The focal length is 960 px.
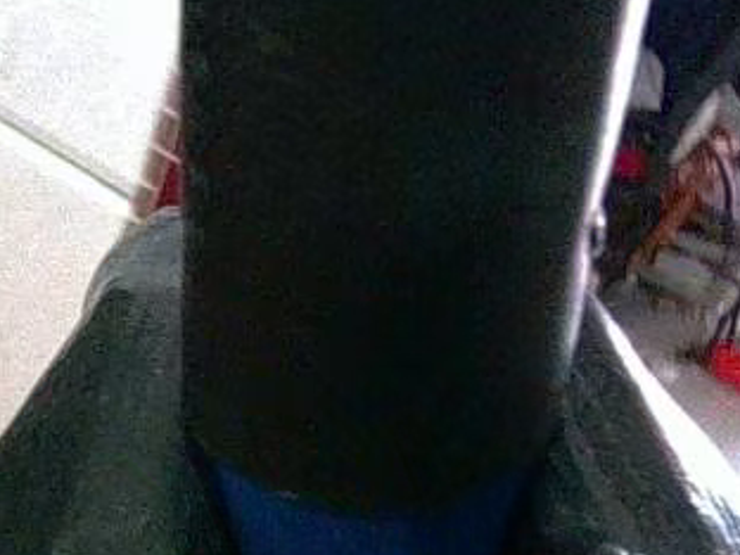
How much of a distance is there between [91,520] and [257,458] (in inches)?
0.41

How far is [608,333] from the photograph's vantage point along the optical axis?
2.79 inches

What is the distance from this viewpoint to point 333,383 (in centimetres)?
5.6

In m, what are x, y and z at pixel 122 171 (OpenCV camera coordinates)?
(-0.115, -0.049, 0.435)

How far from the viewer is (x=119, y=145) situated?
1.423 ft

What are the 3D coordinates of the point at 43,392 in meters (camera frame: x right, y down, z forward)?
(-0.023, 0.008, 0.066)

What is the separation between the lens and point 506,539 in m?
0.066

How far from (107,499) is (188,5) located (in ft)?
0.099

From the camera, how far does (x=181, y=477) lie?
0.060 metres

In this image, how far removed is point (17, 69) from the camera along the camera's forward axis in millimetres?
460

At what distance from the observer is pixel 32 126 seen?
0.461 meters

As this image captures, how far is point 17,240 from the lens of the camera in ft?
1.569

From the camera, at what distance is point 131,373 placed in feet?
0.211

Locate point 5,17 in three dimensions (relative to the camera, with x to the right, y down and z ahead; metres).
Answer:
(-0.183, -0.131, 0.458)
